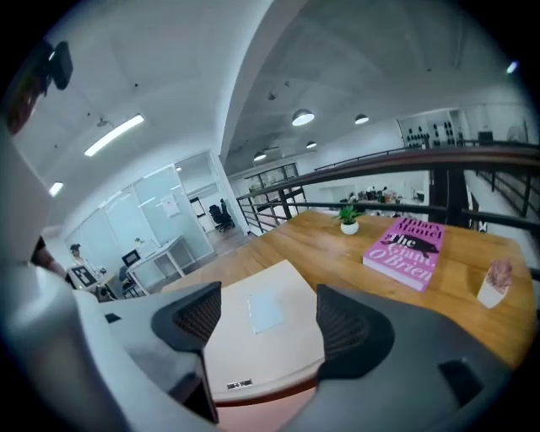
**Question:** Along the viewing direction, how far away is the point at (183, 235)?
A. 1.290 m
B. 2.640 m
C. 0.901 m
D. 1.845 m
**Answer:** B.

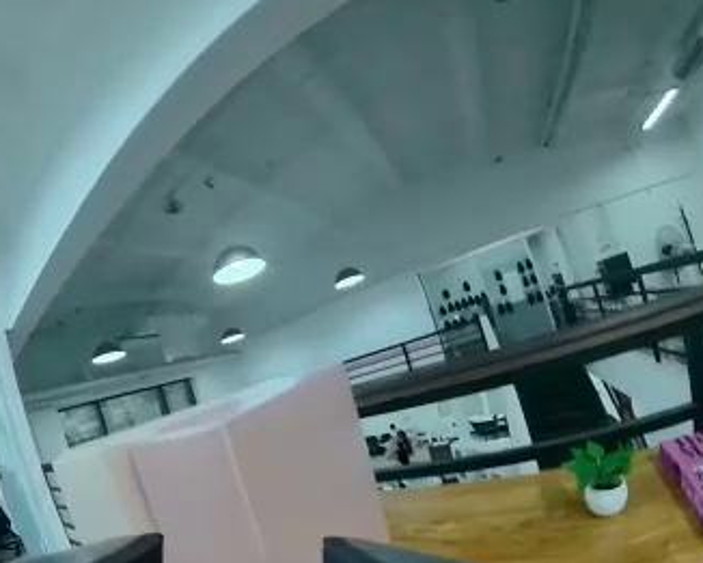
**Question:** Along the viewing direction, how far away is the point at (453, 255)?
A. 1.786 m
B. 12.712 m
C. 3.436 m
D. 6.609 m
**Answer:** D.

